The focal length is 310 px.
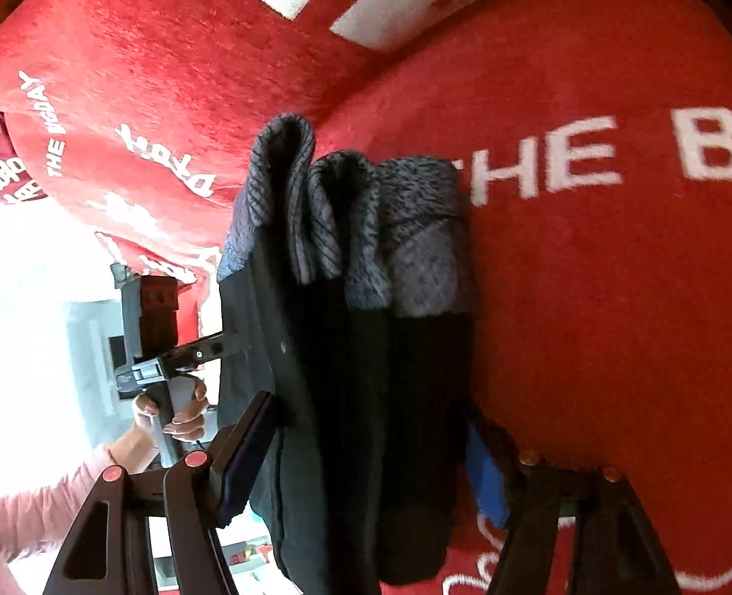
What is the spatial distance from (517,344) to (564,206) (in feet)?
0.17

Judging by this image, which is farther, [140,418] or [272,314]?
[140,418]

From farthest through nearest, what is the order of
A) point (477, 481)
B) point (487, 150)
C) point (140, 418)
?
point (140, 418) → point (487, 150) → point (477, 481)

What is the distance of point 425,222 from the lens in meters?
0.10

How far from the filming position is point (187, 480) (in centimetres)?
6.0

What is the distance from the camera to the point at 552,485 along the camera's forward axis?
0.06m

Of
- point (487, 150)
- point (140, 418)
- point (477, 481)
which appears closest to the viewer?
point (477, 481)

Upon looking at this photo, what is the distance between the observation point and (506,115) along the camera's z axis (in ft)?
0.33

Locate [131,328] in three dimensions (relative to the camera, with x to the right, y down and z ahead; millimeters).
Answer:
(-267, 30, 279)

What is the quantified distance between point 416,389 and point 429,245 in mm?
46

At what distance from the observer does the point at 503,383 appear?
0.346ft

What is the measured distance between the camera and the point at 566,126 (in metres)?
0.08

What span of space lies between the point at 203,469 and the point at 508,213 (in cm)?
13.1

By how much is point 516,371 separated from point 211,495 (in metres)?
0.11

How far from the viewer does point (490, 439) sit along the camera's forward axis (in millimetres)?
81

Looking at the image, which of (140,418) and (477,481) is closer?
(477,481)

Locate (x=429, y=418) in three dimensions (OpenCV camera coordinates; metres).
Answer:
(0.021, 0.039, 0.094)

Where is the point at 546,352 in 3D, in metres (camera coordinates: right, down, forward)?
(0.062, 0.018, 0.092)

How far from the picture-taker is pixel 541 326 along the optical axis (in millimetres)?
94

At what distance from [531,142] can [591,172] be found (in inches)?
1.08

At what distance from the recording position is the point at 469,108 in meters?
0.12

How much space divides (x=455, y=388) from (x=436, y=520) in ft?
0.17

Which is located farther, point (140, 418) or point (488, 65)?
point (140, 418)
